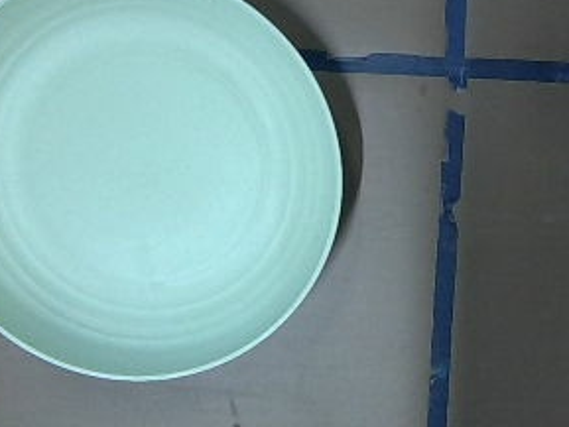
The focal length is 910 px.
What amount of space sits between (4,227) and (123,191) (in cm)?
6.1

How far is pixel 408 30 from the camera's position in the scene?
0.44 m

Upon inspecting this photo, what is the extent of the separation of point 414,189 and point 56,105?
0.596ft

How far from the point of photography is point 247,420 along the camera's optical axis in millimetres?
497

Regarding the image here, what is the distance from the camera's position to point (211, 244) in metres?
0.47

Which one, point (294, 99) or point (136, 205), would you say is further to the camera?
point (136, 205)

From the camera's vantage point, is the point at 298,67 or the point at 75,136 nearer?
the point at 298,67

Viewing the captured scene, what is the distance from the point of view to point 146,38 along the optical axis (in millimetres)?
454

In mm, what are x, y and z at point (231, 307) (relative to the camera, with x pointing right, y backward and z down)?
(-26, -474, 47)

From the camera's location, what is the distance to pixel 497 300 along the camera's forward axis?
46.2cm

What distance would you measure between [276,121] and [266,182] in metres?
0.03

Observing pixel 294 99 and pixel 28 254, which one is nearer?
pixel 294 99

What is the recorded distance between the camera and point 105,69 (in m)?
0.46

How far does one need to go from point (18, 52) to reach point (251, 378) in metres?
0.20

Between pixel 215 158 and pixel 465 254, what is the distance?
0.442 feet

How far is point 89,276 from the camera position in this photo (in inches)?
19.12

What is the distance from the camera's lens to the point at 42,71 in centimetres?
46.4

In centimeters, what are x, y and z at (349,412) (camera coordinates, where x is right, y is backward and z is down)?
(3.5, -48.8, 10.4)

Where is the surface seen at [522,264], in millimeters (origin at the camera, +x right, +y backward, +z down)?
(121, -456, 27)

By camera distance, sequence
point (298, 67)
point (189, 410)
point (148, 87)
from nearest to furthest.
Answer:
point (298, 67), point (148, 87), point (189, 410)

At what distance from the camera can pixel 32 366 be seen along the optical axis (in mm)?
507

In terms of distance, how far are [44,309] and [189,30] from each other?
15.9 cm

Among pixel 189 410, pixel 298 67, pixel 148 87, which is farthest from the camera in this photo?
pixel 189 410
